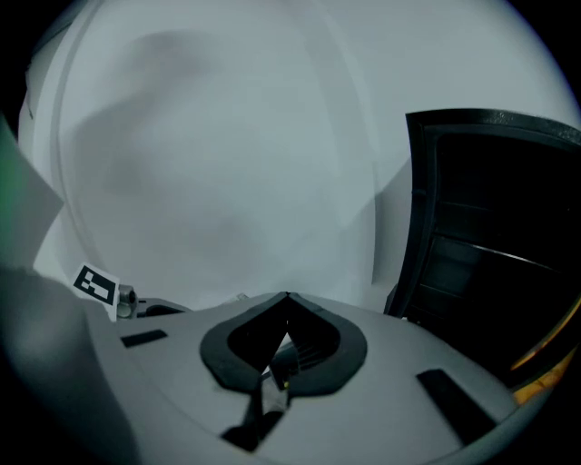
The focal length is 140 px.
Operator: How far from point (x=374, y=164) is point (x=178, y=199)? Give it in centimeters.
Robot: about 62.7cm
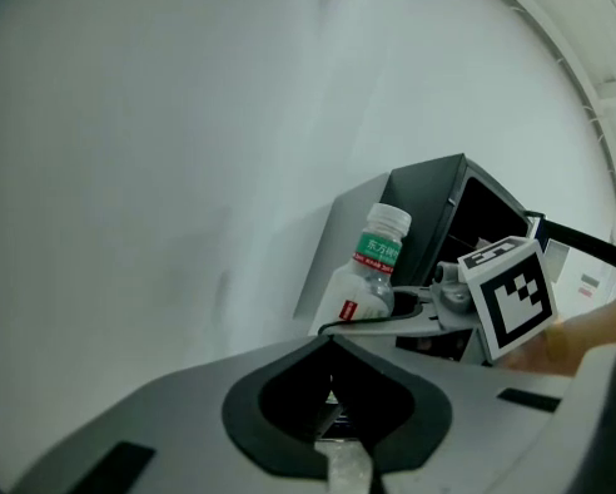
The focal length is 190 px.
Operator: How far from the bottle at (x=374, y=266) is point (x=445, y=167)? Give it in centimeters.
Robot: about 35.9cm
